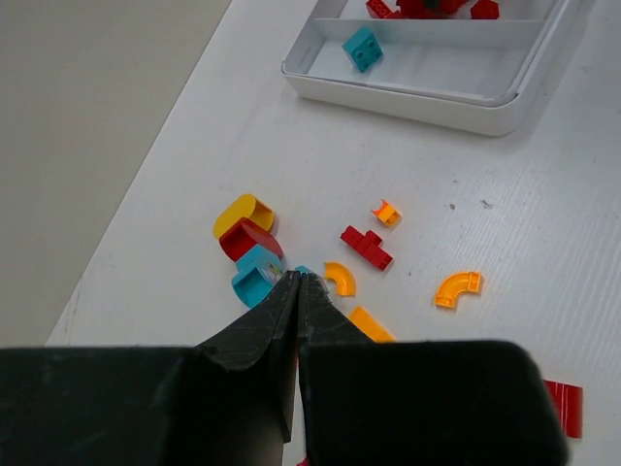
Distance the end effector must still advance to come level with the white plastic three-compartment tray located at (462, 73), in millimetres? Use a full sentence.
Depth-wise, along the approach, the white plastic three-compartment tray located at (462, 73) lies in front of the fingers by 270 mm.
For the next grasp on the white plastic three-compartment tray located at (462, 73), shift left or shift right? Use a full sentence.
To bring the tool in line with the white plastic three-compartment tray located at (462, 73), nudge it right.
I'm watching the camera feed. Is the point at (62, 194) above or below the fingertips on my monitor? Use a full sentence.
In the shot, the point at (62, 194) is above the fingertips.
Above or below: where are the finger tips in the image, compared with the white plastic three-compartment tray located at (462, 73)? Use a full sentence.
The finger tips appear below the white plastic three-compartment tray located at (462, 73) in the image.
